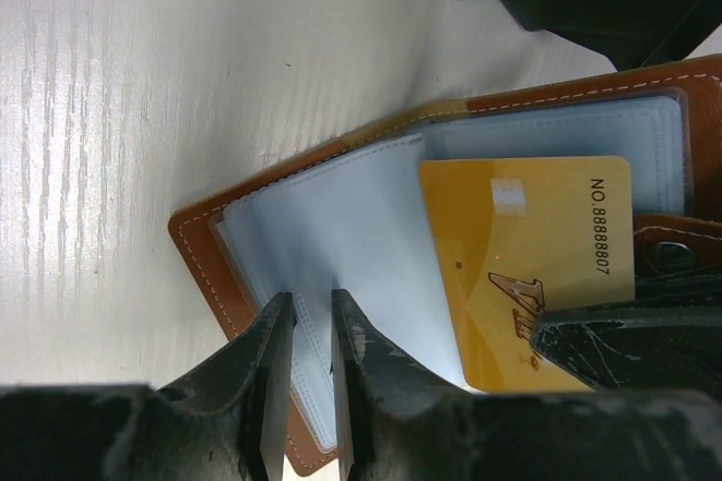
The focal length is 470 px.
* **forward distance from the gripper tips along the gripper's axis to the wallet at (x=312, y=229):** 11 millimeters
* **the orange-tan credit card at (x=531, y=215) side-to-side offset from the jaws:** 57 millimeters to the right
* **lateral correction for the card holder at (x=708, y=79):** right
